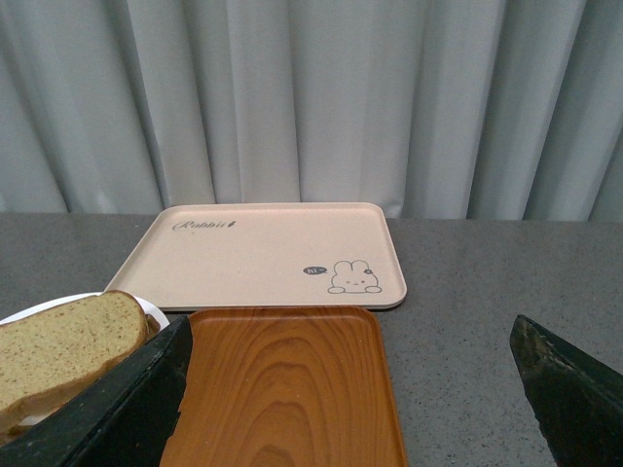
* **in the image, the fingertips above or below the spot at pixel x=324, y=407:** above
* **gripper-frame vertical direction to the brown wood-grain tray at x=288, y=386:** down
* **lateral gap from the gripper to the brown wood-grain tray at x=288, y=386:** 3.1 cm left
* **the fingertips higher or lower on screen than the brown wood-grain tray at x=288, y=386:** higher
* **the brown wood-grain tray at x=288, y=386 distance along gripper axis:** 17.0 cm
